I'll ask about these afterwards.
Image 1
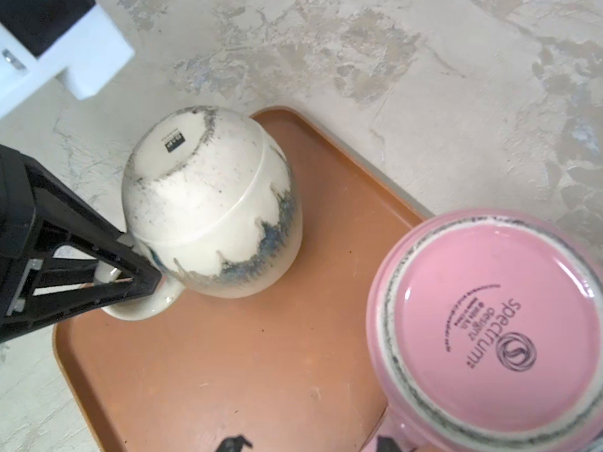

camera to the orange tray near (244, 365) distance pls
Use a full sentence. Looking through the camera, the orange tray near (244, 365) is about 252 mm away.
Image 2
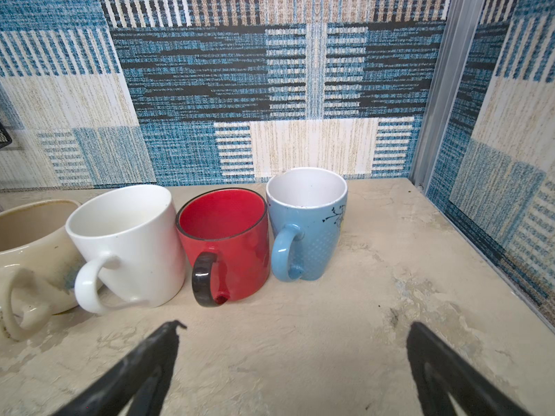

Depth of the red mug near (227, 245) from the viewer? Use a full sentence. The red mug near (227, 245) lies at roughly 206 mm from the camera.
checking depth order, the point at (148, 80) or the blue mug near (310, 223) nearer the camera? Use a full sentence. The nearer to the camera, of the point at (148, 80) and the blue mug near (310, 223), is the blue mug near (310, 223).
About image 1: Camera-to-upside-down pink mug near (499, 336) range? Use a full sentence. The distance from the camera to the upside-down pink mug near (499, 336) is 121 mm.
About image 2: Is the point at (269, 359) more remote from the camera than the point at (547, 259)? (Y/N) N.
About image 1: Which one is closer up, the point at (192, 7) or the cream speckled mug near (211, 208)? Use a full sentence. Looking at the point at (192, 7) and the cream speckled mug near (211, 208), what sits nearer the lens is the cream speckled mug near (211, 208).
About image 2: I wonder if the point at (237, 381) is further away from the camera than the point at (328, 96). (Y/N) N.
